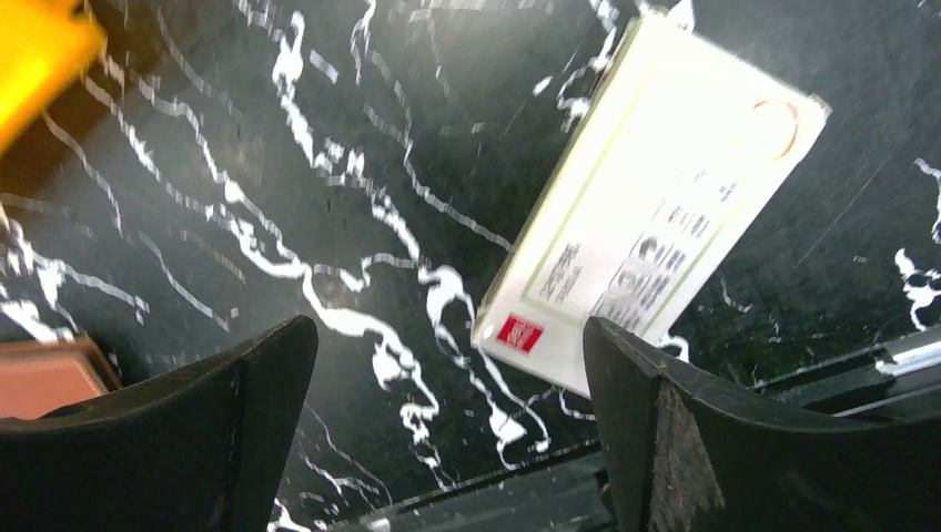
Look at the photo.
Q1. Before I do anything, I need to know how wide the small carton located at (x=697, y=133) is. A rough figure will do. Tell me briefly.
A1. Roughly 6 cm.

Q2. In the real world, how long is the small carton located at (x=697, y=133)? A rough figure will do. Tell me briefly.
A2. Around 11 cm, longest side.

Q3. I'd like the distance from the camera to the small carton located at (x=697, y=133). A rough figure will do. Tell me briefly.
A3. About 13 cm.

